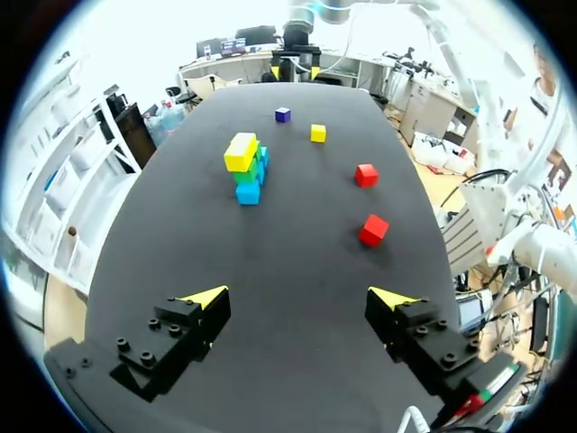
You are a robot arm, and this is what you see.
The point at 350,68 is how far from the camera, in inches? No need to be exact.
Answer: Around 81 in.
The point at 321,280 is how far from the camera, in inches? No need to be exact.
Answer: Around 9 in.
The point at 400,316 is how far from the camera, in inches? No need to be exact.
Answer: Around 3 in.
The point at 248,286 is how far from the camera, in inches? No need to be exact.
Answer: Around 9 in.
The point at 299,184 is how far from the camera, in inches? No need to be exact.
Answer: Around 13 in.
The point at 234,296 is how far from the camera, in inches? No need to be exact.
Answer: Around 9 in.
